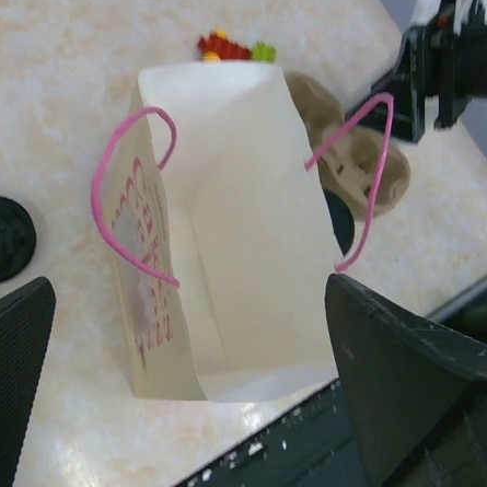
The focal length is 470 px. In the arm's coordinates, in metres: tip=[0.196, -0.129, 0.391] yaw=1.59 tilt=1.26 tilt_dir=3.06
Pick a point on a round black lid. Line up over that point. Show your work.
Round black lid: pixel (340, 210)
Where the gripper would land: (85, 374)
Offset right in the picture ~ 0.251 m
Offset up in the picture ~ 0.167 m
Picture right, in the arm's axes = (cos(yaw), sin(yaw)) = (cos(1.59), sin(1.59)) = (-0.019, 1.000)
Picture up, in the arm's axes = (-sin(yaw), cos(yaw)) = (-1.000, -0.019)
Move = offset right * picture right + offset up * picture up = 0.251 * (-0.019, 1.000) + 0.167 * (-1.000, -0.019) = (-0.172, 0.248) m
New position = tip + move = (0.196, -0.129) + (-0.172, 0.248) = (0.024, 0.119) m
Distance to move = sqrt((-0.172)**2 + 0.248**2) = 0.302 m
Lined up before moving (within 0.02 m)? 0.302 >= 0.02, so no
